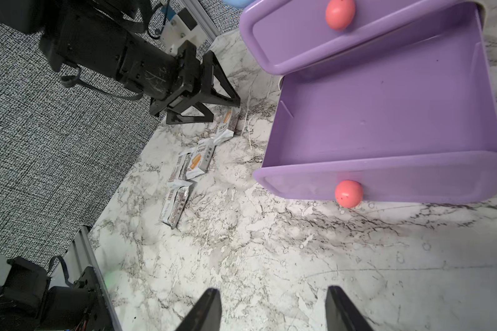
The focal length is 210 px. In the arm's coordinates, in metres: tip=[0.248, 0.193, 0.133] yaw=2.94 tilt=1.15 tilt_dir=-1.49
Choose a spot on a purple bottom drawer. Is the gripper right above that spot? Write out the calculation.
Purple bottom drawer: at (387, 120)
Going straight down, the gripper lands at: (347, 319)
Error right in the image ≈ 0.082 m
Error up in the image ≈ 0.172 m
Image right, in the arm's axes = (cos(yaw), sin(yaw)) = (cos(2.94), sin(2.94)) = (-0.980, 0.200)
Image up, in the arm's axes = (-sin(yaw), cos(yaw)) = (-0.200, -0.980)
Move = error right · image right + error up · image up = 0.082 · (-0.980, 0.200) + 0.172 · (-0.200, -0.980) = (-0.115, -0.152) m
Goal = tip + move = (0.248, 0.193) + (-0.115, -0.152) = (0.133, 0.041) m
Distance to move = √((-0.115)² + (-0.152)²) = 0.191 m
Lined up (within 0.02 m)? 0.191 ≥ 0.02, so no
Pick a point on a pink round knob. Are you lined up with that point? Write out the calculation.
Pink round knob: at (349, 190)
Going straight down, the gripper lands at: (347, 319)
Error right in the image ≈ 0.032 m
Error up in the image ≈ 0.084 m
Image right, in the arm's axes = (cos(yaw), sin(yaw)) = (cos(2.94), sin(2.94)) = (-0.980, 0.200)
Image up, in the arm's axes = (-sin(yaw), cos(yaw)) = (-0.200, -0.980)
Move = error right · image right + error up · image up = 0.032 · (-0.980, 0.200) + 0.084 · (-0.200, -0.980) = (-0.048, -0.076) m
Goal = tip + move = (0.248, 0.193) + (-0.048, -0.076) = (0.200, 0.117) m
Distance to move = √((-0.048)² + (-0.076)²) = 0.090 m
Lined up (within 0.02 m)? 0.090 ≥ 0.02, so no
